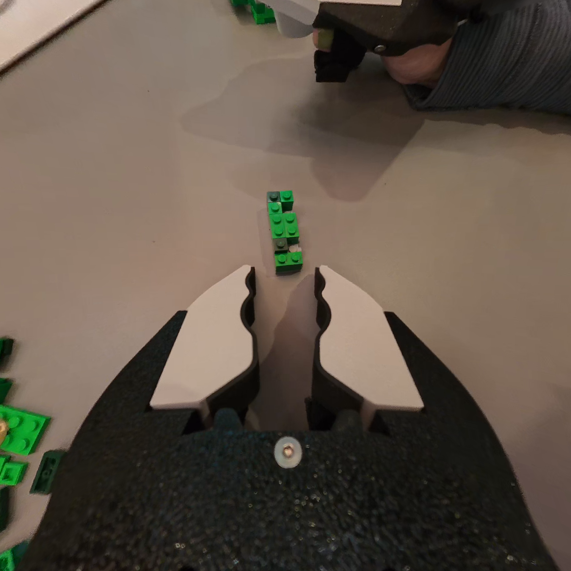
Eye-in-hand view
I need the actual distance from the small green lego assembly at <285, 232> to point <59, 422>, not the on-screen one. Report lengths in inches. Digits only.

5.9

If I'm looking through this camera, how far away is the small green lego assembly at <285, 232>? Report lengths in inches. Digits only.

5.5

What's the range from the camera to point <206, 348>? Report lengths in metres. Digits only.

0.078

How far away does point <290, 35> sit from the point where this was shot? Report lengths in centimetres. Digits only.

14.8

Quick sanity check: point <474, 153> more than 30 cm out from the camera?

Nope.

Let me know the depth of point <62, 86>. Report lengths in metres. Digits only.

0.178

